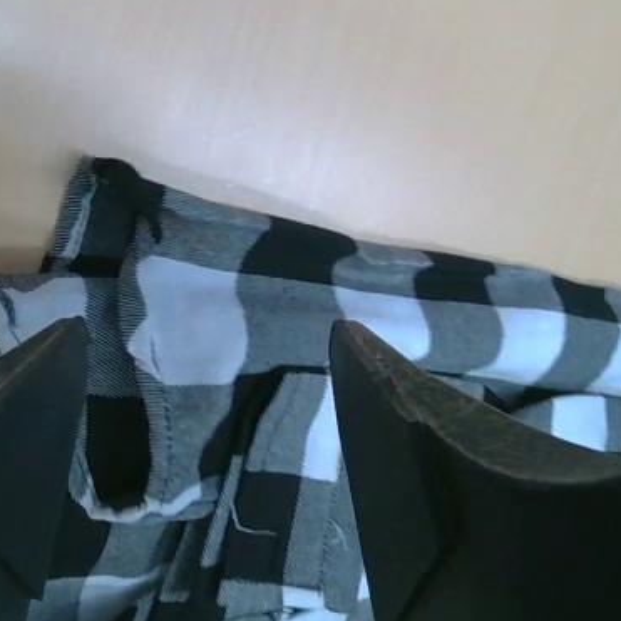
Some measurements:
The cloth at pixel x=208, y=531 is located 10.6 centimetres from the end effector's fingertips.
